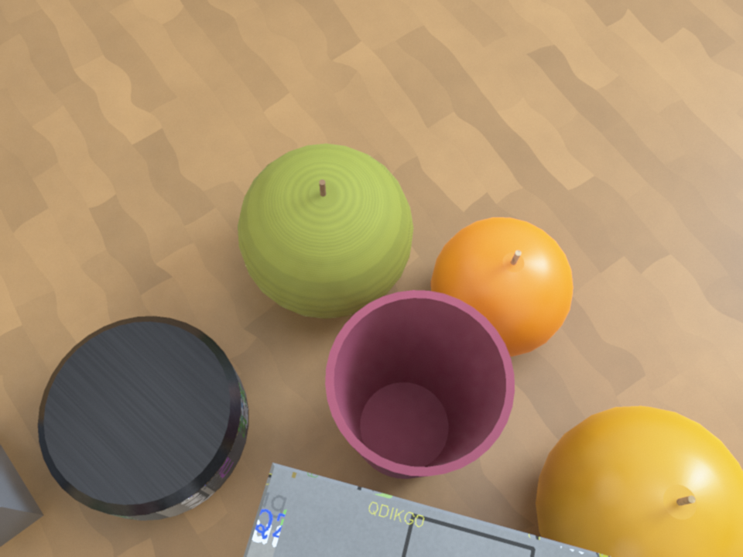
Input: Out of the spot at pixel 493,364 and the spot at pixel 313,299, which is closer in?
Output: The spot at pixel 493,364
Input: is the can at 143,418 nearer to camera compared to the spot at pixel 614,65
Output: Yes
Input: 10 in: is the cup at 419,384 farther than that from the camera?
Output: Yes
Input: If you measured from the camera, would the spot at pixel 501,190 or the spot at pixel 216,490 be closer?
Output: The spot at pixel 216,490
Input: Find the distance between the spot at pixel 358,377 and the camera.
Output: 12.4 in
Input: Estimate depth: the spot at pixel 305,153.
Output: 12.9 in
